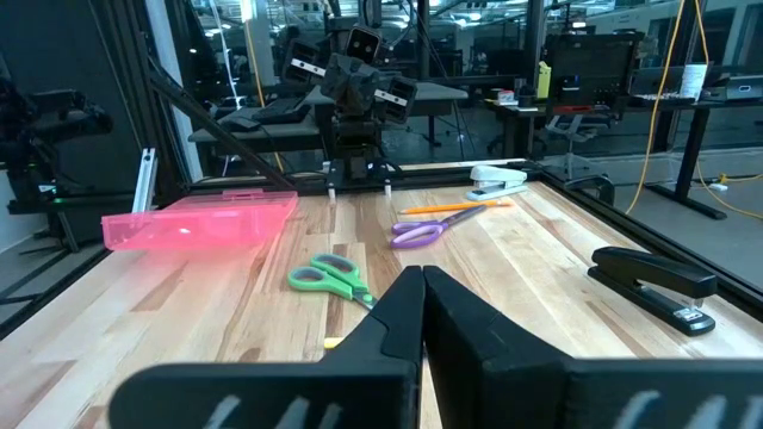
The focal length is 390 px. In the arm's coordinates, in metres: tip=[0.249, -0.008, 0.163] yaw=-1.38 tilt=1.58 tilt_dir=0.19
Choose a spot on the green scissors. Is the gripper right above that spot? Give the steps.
Green scissors: pixel (330, 277)
Where the gripper would land: below the image
Gap right in the image ≈ -0.081 m
Gap up in the image ≈ 0.303 m
Image right, in the arm's axes = (cos(yaw), sin(yaw)) = (cos(-1.38), sin(-1.38)) = (0.190, -0.982)
Image up, in the arm's axes = (-sin(yaw), cos(yaw)) = (0.982, 0.190)
Move = gap right × image right + gap up × image up = -0.081 × (0.190, -0.982) + 0.303 × (0.982, 0.190) = (0.282, 0.137) m
Target = tip + move = (0.249, -0.008) + (0.282, 0.137) = (0.531, 0.129) m
Length of the move = √(0.282² + 0.137²) = 0.314 m
Lined up (within 0.02 m)? 0.314 ≥ 0.02, so no
